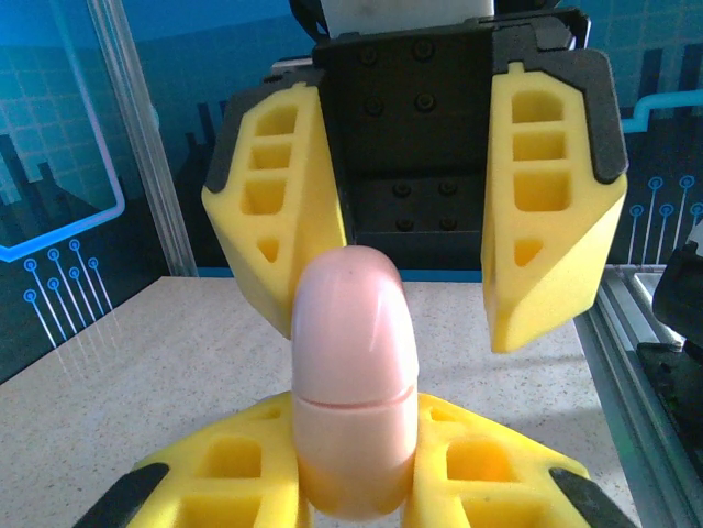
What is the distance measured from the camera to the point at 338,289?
0.07 m

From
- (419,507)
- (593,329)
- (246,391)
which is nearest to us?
(419,507)

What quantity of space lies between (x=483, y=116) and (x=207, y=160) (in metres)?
0.72

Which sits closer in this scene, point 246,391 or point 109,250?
point 246,391

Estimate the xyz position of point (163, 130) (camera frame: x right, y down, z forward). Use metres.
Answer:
(-0.338, -0.238, 0.762)

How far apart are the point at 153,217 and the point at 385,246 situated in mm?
442

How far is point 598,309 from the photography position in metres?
0.56

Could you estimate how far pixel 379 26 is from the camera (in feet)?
0.44

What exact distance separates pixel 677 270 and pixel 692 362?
89 millimetres

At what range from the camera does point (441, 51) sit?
0.389 ft

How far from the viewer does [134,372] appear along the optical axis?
53.9 centimetres

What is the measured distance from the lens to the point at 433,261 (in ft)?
2.37

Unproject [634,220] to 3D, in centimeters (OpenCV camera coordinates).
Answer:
(40.4, -6.1, 60.4)

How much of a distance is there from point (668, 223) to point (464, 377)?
1.298 ft

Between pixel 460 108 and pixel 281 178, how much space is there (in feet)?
0.21

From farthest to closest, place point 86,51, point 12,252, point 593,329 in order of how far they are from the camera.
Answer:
point 86,51, point 12,252, point 593,329

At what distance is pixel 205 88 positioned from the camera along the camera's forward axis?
710 millimetres

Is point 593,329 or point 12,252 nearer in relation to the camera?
point 593,329

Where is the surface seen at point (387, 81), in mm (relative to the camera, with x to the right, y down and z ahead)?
(11, -54, 127)

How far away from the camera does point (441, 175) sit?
0.14 meters

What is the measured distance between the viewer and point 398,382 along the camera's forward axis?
61 millimetres

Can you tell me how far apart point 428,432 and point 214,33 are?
75.0 centimetres
